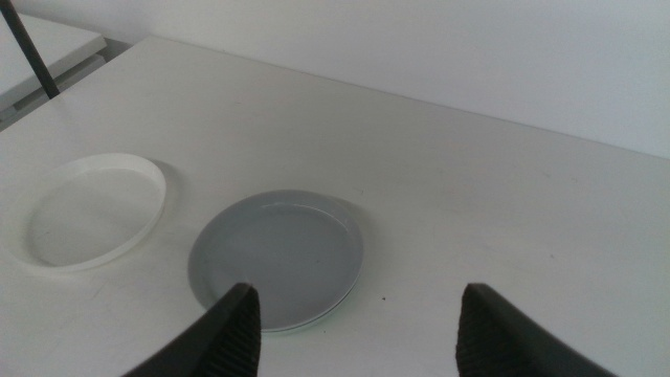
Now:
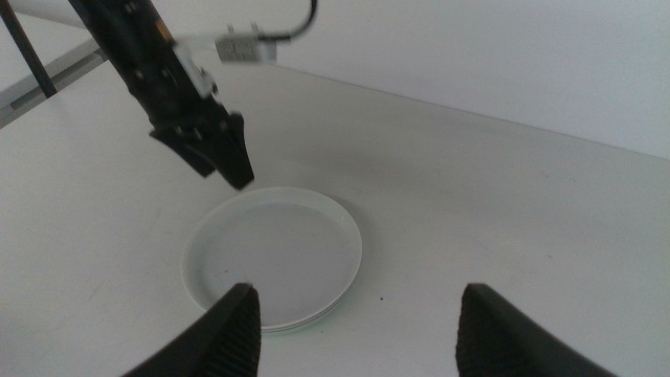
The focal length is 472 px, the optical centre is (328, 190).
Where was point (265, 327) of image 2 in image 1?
[268, 329]
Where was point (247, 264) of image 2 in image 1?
[250, 265]
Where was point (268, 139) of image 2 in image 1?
[270, 140]
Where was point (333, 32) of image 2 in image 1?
[334, 33]
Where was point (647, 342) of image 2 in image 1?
[647, 343]
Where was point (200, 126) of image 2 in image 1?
moved
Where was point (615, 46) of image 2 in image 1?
[616, 47]
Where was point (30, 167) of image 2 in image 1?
[34, 168]
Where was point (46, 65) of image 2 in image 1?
[48, 66]
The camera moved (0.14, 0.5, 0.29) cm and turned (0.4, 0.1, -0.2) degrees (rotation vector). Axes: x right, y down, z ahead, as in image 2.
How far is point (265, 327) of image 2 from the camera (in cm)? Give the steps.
Match in image 1: (268, 329)
Lens distortion: small
Without the rotation = (268, 329) rotated by (-0.4, -0.1, 0.2) degrees = (267, 332)
Shift in y = 332 - 327 = 5 px, too small to triangulate
Depth ≈ 44.2 cm
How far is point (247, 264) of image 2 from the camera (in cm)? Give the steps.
Match in image 1: (250, 265)
Lens distortion: small
Without the rotation = (250, 265) rotated by (-0.4, -0.1, 0.2) degrees = (249, 268)
Shift in y = 268 - 264 = 4 px, too small to triangulate
Depth ≈ 50.4 cm
